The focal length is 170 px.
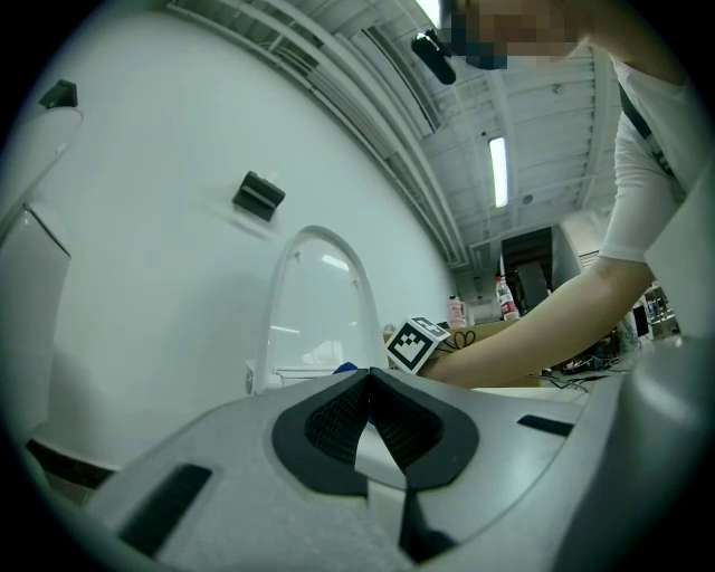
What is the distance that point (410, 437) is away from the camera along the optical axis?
2.53 inches

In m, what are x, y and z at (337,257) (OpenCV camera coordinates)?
(-0.084, -0.110, 0.632)

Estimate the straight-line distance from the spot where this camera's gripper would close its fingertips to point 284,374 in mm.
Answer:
290

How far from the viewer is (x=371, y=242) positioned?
1197 mm

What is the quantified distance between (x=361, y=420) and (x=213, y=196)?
0.742m

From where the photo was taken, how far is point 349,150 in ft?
4.240

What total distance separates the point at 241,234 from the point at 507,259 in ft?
14.820

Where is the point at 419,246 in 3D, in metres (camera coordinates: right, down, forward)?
(0.800, -0.541, 2.176)

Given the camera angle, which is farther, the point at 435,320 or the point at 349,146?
the point at 435,320

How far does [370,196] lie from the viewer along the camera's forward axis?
1380mm

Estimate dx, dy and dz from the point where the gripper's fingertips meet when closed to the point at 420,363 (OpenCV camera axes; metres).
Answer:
(0.075, 0.053, 0.104)

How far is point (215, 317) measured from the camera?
39.7 centimetres

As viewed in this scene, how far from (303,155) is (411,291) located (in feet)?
4.573

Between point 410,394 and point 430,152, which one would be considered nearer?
point 410,394

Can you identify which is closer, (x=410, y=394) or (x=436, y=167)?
(x=410, y=394)

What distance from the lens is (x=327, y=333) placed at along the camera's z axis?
0.468 meters

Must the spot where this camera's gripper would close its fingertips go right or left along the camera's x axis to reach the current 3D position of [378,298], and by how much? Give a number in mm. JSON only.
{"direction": "right", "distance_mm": 109}

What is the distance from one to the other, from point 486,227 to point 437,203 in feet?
4.945

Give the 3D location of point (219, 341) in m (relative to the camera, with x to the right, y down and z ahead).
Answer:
(-0.403, 0.158, 0.391)

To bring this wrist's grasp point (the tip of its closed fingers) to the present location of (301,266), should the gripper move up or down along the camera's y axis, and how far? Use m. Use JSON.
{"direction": "up", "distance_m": 0.113}

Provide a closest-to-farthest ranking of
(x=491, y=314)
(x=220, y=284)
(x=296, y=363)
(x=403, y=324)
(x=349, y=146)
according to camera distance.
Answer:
(x=403, y=324)
(x=296, y=363)
(x=220, y=284)
(x=349, y=146)
(x=491, y=314)

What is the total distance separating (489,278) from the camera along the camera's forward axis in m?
3.700

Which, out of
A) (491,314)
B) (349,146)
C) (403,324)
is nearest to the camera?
(403,324)

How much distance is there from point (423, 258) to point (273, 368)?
7.301ft

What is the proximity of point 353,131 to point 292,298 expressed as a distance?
176.5 centimetres

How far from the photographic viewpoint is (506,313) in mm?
604

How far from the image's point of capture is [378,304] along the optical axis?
3.521 feet
